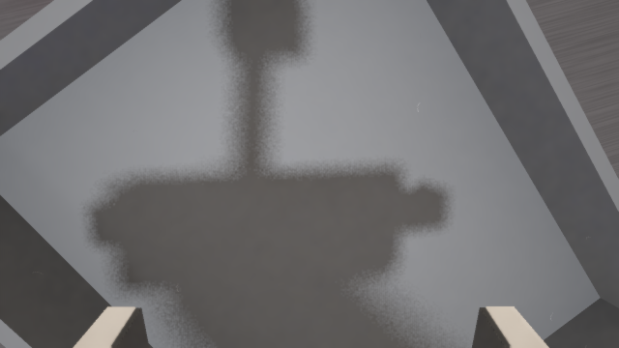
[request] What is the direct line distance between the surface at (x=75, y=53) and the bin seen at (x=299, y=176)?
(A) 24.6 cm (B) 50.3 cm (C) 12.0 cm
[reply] C
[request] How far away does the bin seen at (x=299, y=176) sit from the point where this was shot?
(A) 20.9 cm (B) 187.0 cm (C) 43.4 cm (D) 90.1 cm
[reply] A
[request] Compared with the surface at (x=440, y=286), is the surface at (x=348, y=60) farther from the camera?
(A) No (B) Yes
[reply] A
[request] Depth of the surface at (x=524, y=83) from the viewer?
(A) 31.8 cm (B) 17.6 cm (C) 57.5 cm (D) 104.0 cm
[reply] B
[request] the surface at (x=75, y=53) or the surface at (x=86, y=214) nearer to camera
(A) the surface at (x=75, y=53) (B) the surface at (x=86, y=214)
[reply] A
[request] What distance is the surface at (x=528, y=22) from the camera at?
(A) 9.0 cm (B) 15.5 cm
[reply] B
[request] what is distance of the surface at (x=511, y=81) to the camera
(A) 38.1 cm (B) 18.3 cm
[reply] B
